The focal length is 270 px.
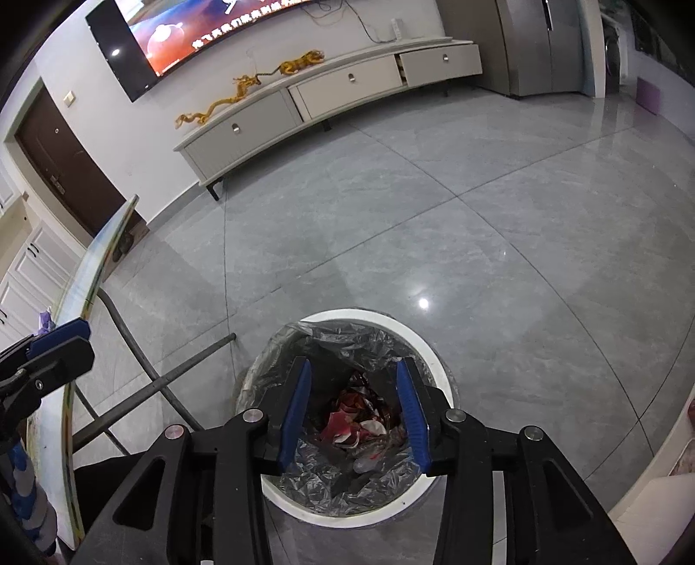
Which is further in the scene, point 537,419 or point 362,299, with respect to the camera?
point 362,299

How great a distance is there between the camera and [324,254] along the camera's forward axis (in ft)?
2.494

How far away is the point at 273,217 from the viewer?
0.964 metres

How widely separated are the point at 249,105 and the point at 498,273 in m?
1.262

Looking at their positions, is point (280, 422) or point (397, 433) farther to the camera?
point (397, 433)

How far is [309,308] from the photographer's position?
2.197ft

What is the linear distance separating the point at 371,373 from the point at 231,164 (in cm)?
132.3

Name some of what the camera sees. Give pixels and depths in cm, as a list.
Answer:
- long TV cabinet (329, 91): 106.0 cm
- floor (435, 226): 69.1 cm

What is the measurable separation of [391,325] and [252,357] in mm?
487

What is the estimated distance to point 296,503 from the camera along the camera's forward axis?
0.692 feet

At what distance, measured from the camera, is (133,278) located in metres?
1.233

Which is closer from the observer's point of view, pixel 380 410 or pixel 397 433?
pixel 397 433

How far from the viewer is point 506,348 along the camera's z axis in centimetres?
46.5

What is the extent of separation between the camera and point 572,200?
0.595 metres

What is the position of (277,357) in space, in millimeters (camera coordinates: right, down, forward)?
(-89, 71, 298)

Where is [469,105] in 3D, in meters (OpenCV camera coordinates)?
(0.637, -1.043, 1.099)

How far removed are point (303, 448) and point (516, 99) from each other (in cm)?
188.9

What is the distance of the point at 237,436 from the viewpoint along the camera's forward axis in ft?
0.210
